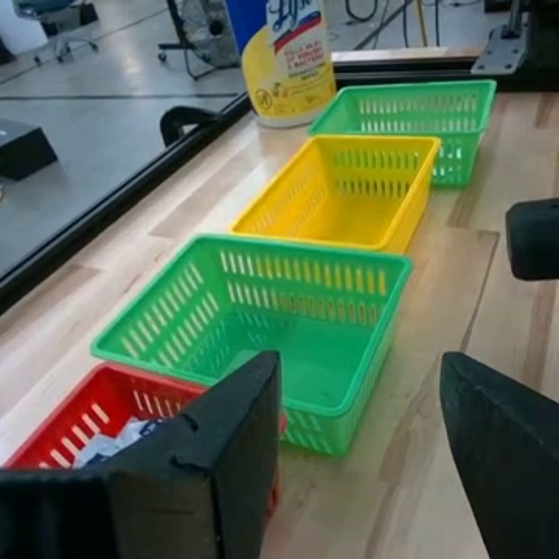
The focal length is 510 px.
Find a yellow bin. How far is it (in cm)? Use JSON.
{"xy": [345, 196], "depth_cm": 44.7}
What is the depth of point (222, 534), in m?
0.07
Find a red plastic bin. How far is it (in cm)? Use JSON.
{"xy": [120, 393], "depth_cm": 26.2}
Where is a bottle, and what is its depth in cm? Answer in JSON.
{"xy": [278, 25], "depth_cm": 53.2}
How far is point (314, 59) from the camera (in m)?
0.57
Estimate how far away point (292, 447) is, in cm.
26.7
